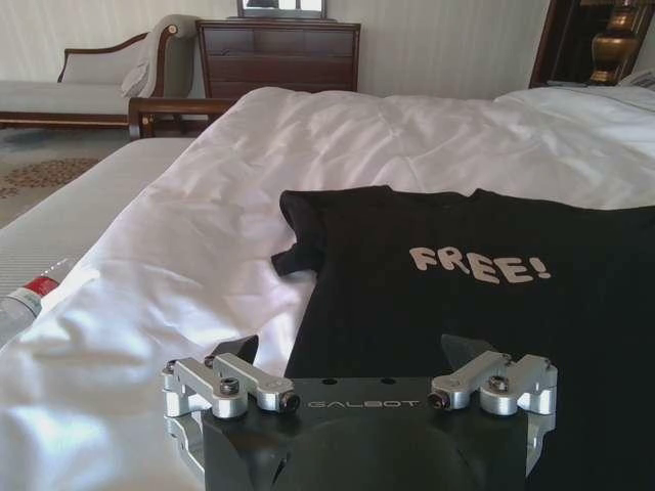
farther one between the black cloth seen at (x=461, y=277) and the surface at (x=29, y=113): The surface at (x=29, y=113).
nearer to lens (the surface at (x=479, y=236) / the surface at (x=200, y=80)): The surface at (x=479, y=236).
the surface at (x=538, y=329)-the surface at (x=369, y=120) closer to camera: The surface at (x=538, y=329).
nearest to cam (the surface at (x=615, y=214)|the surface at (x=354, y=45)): The surface at (x=615, y=214).
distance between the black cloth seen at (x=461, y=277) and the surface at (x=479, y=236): 11.2 centimetres.
